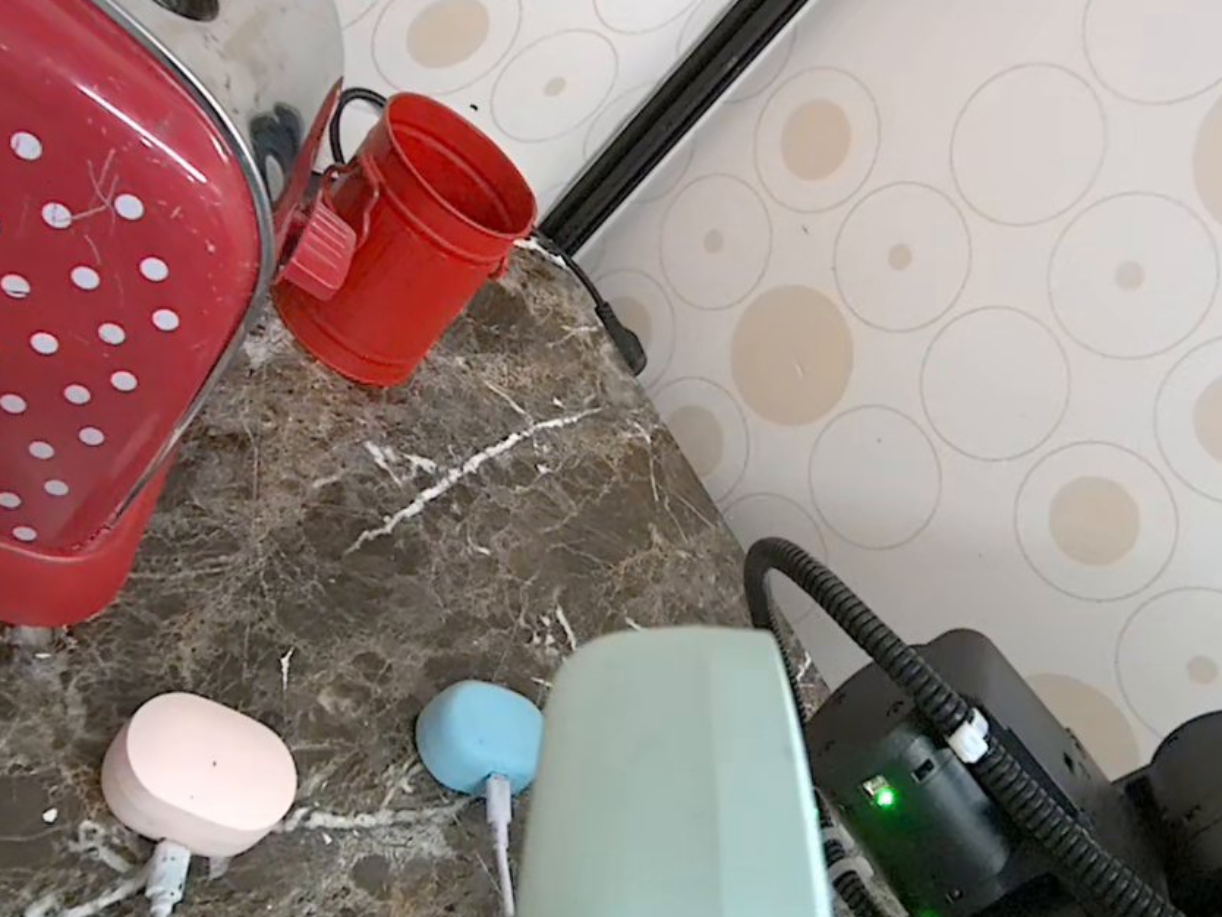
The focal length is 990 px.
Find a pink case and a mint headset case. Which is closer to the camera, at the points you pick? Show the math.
Pink case: pixel (200, 777), depth ~ 32.0 cm
Mint headset case: pixel (668, 916), depth ~ 7.8 cm
Comparison: 7.8 < 32.0
Answer: mint headset case
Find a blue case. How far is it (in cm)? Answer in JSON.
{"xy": [481, 736], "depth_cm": 41.6}
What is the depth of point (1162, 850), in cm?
29.2
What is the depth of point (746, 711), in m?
0.092
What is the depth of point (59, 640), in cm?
34.2
